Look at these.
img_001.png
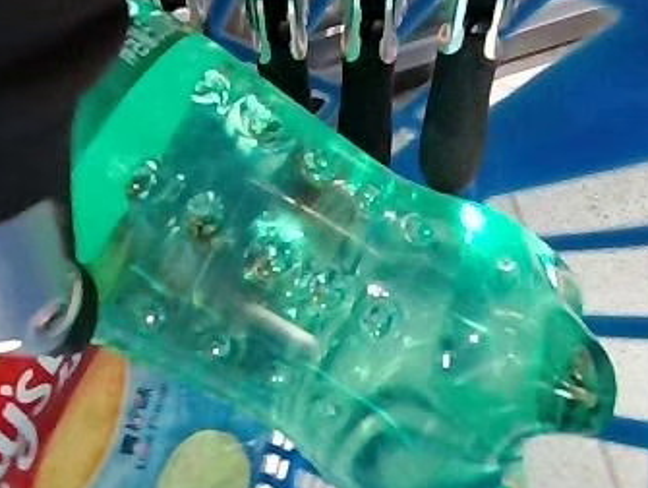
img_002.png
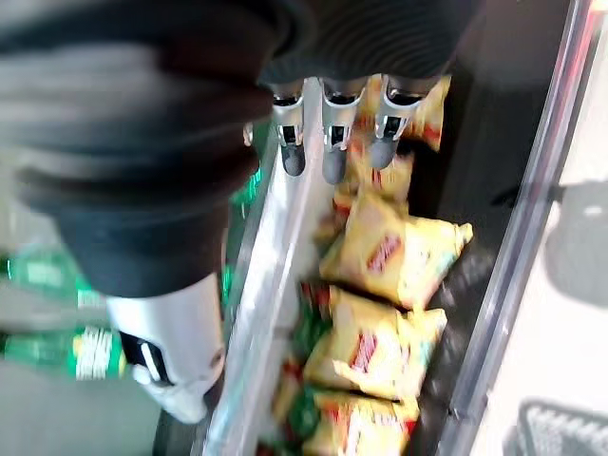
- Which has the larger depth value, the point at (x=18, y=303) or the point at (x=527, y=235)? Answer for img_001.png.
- The point at (x=527, y=235).
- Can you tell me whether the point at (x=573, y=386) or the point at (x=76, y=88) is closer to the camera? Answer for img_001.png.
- The point at (x=76, y=88).
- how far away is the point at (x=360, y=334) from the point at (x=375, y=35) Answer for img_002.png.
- Approximately 475 mm.
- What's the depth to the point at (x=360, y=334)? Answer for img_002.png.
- Approximately 491 mm.
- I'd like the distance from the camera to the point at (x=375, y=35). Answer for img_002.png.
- Approximately 72 mm.
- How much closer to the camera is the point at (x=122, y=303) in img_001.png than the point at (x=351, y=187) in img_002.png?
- 436 mm.
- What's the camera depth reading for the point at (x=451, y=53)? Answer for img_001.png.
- Approximately 147 mm.
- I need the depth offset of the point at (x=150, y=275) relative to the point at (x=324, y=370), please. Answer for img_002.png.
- Approximately -456 mm.
